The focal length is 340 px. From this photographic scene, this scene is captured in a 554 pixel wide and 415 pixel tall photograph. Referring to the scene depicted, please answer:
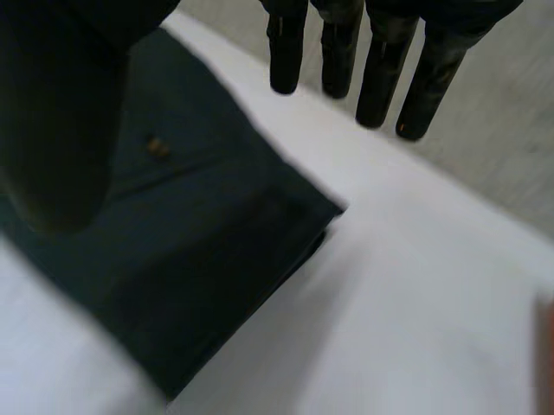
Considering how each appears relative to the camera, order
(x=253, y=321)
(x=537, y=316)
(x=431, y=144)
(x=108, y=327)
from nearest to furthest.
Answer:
(x=108, y=327)
(x=253, y=321)
(x=537, y=316)
(x=431, y=144)

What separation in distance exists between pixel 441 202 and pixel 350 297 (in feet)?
0.95

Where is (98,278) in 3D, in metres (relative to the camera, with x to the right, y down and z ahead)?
(-0.097, 0.041, 0.186)

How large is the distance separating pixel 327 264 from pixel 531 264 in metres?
0.33

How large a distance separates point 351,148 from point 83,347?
1.389 feet

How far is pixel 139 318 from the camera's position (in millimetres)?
180

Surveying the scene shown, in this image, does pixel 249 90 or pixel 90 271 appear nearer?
pixel 90 271

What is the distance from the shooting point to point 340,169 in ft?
1.39

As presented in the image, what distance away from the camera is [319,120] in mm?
542

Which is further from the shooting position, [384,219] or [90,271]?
[384,219]

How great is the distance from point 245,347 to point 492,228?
43.3cm

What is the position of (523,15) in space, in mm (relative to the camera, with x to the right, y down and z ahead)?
(348, -264, 472)

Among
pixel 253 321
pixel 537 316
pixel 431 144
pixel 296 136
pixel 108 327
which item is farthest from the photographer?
pixel 431 144

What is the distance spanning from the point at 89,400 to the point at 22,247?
3.75 inches

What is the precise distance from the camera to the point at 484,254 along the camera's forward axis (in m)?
0.40

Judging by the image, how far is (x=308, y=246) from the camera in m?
0.27

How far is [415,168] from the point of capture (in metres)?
0.55

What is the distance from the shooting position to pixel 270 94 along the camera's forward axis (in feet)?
1.79

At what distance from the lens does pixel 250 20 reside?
68.7 centimetres

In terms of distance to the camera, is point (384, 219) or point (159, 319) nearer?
point (159, 319)

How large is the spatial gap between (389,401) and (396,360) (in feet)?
0.10

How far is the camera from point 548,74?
479 mm

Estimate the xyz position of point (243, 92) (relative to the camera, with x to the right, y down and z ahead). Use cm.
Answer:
(-4.5, -16.6, 50.2)
